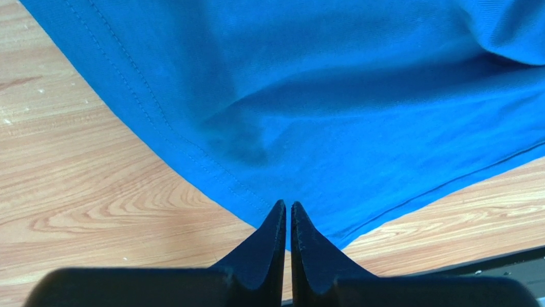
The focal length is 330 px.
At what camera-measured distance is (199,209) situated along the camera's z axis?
19.6 cm

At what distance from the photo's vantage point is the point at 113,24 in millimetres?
120

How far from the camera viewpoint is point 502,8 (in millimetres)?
129

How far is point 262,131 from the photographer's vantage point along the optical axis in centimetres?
16.0

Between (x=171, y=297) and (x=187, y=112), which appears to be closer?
(x=171, y=297)

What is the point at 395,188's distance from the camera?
0.667ft

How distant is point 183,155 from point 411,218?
0.549 feet

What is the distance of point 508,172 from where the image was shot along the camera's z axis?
0.211 m

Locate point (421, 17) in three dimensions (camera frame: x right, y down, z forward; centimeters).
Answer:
(5.9, -5.4, 13.0)

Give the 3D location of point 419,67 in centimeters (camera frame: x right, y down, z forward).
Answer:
(6.6, -3.9, 14.7)

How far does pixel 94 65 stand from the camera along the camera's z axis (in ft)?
0.420

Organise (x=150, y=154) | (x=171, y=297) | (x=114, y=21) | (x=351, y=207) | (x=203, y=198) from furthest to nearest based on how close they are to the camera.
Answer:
(x=351, y=207), (x=203, y=198), (x=150, y=154), (x=114, y=21), (x=171, y=297)

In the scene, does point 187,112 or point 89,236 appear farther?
point 89,236

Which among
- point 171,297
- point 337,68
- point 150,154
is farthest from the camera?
point 150,154

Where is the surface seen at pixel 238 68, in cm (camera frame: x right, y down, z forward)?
(-1.4, -3.4, 13.6)

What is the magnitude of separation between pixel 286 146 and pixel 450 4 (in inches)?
3.64

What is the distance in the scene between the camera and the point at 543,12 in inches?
5.08

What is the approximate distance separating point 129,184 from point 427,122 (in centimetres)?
15.7

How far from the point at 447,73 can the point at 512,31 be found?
29 millimetres

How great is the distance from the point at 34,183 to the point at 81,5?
3.84 inches

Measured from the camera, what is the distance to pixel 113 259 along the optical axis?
0.726 ft

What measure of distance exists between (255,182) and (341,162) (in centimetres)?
4.9

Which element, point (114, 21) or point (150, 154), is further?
point (150, 154)
